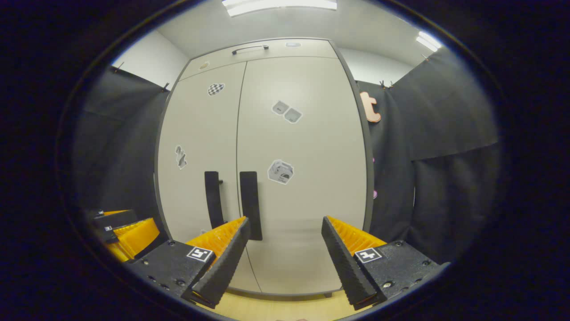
Query: Report the depth value at the spot at pixel (x=258, y=220). (in centimetres) Answer in JSON.
Result: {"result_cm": 22.4}
Query: Report the depth value at the spot at pixel (x=192, y=117). (in centimetres) Answer in JSON.
Result: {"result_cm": 28.7}
Query: Report the depth value at the spot at pixel (x=404, y=124). (in centimetres) Answer in JSON.
Result: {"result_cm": 76.0}
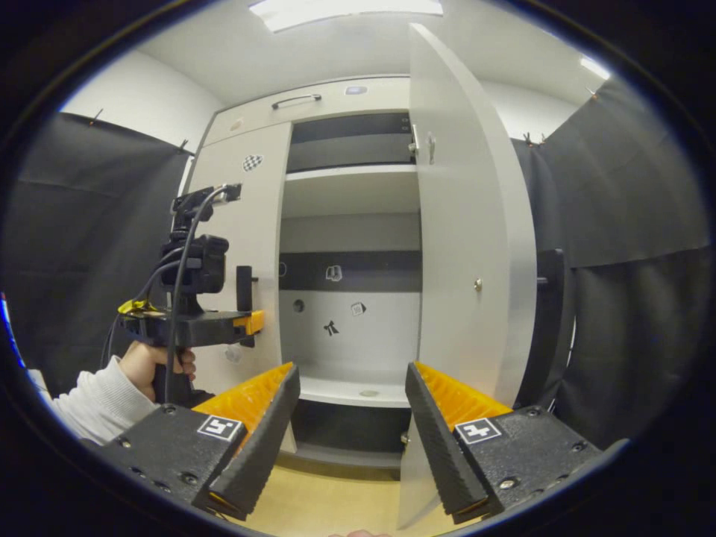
Query: Report the depth value at the spot at pixel (x=372, y=206). (in centimetres) Answer in JSON.
Result: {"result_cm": 55.6}
Query: Report the depth value at the spot at pixel (x=407, y=275). (in centimetres) Answer in JSON.
Result: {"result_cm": 63.6}
Query: Report the depth value at the spot at pixel (x=165, y=338). (in centimetres) Answer in JSON.
Result: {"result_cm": 17.4}
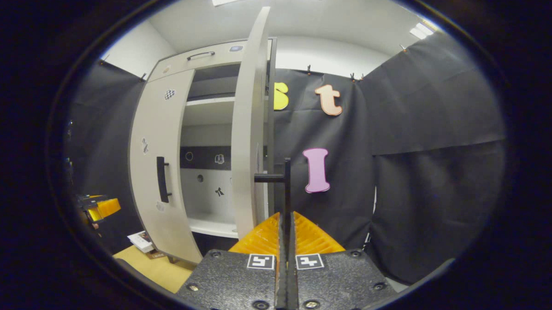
Query: Report the depth value at the spot at pixel (x=230, y=82). (in centimetres) Answer in JSON.
Result: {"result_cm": 51.5}
Query: Report the depth value at the spot at pixel (x=354, y=213). (in centimetres) Answer in JSON.
Result: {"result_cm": 88.1}
Query: Report the depth value at the spot at pixel (x=250, y=169). (in centimetres) Answer in JSON.
Result: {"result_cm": 11.1}
